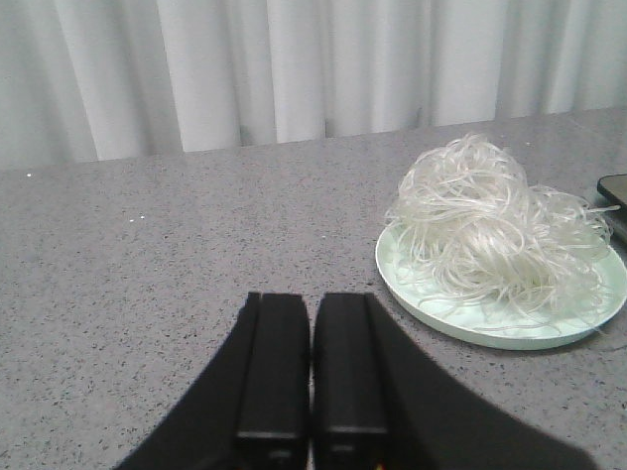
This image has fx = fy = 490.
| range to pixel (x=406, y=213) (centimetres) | 38.7 |
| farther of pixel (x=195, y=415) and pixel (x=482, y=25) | pixel (x=482, y=25) |
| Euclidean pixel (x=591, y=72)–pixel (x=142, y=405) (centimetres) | 74.0 |
